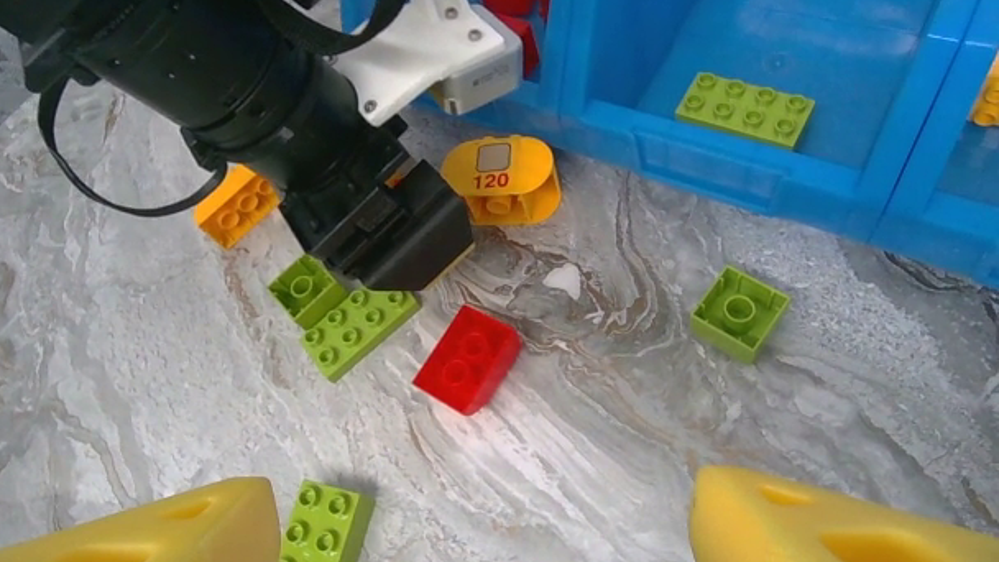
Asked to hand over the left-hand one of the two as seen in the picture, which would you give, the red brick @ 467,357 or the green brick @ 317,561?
The green brick
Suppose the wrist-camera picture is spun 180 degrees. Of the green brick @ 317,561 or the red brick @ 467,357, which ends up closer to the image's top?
The green brick
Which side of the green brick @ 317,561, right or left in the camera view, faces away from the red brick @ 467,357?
Left
